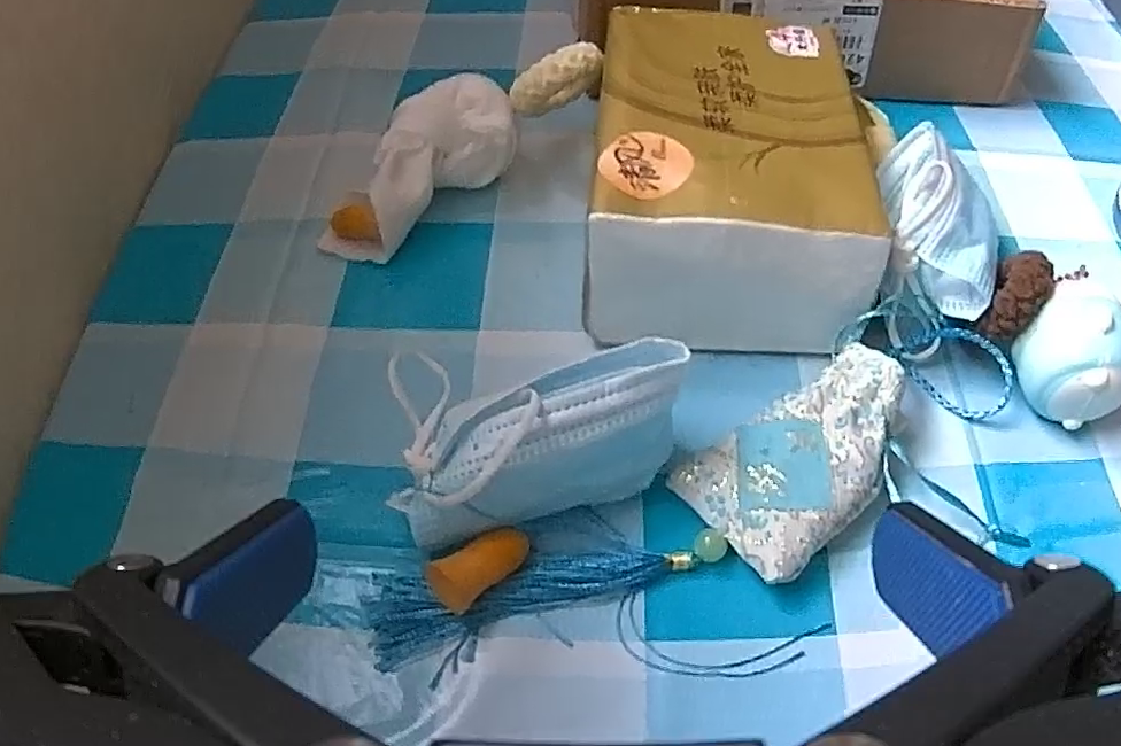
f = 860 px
Which image direction, left or right, takes a centred tool away from the blue-and-white checked cloth near 225,382? Format: JSON -> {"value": "right"}
Suppose the picture is rotated 270 degrees counterclockwise. Is the cardboard box near 735,216 then in the bottom or top half? Format: JSON -> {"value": "bottom"}
